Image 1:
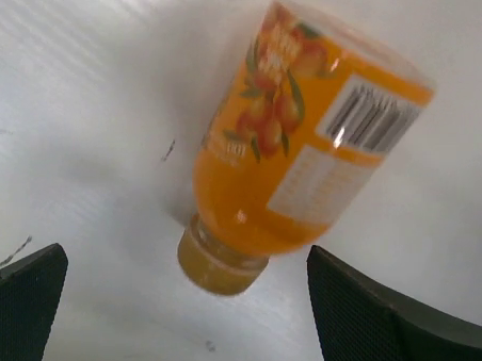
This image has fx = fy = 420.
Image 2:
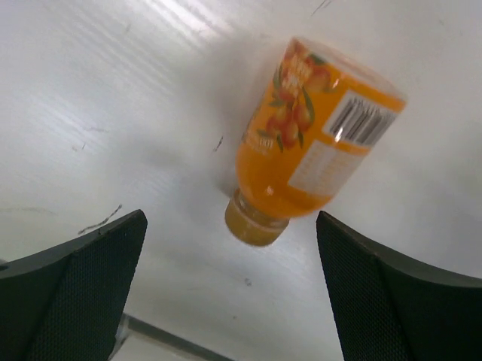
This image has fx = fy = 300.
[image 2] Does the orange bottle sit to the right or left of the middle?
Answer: right
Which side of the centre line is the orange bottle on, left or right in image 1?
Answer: right
